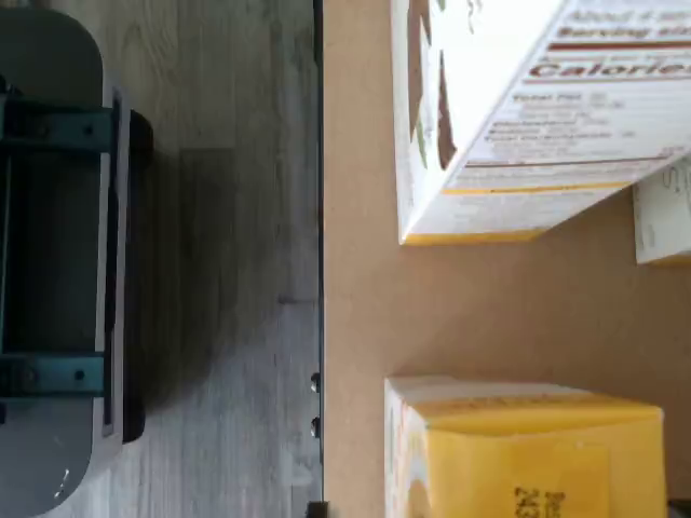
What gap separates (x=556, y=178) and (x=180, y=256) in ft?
2.943

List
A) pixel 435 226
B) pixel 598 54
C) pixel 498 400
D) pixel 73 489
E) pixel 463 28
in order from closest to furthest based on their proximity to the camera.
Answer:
pixel 598 54 → pixel 463 28 → pixel 498 400 → pixel 435 226 → pixel 73 489

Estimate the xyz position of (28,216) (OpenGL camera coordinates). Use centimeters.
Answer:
(-32.9, 5.5, -66.1)

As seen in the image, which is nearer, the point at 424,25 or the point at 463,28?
the point at 463,28

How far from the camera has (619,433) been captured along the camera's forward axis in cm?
11.9

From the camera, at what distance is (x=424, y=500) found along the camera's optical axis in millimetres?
126

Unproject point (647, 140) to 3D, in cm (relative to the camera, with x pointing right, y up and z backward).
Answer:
(5.7, 2.5, -12.8)

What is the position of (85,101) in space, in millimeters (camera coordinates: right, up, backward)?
(-274, 172, -667)

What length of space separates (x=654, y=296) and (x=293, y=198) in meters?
0.792

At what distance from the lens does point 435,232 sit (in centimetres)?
22.9

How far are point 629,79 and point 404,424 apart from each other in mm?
92

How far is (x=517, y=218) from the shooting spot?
0.682 ft

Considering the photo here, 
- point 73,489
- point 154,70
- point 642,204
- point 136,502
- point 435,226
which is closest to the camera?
point 435,226

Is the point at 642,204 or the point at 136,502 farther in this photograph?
the point at 136,502

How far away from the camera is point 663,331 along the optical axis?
0.259m

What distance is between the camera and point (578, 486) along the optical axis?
11.6cm

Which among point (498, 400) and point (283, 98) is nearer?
point (498, 400)

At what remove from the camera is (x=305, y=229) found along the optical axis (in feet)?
3.304

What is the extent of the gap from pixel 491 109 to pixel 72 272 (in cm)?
62.9

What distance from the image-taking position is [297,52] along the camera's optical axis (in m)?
1.043

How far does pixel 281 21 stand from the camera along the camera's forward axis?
1.048 meters

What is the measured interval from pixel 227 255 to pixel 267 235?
0.068 metres

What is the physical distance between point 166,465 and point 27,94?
55.0 cm
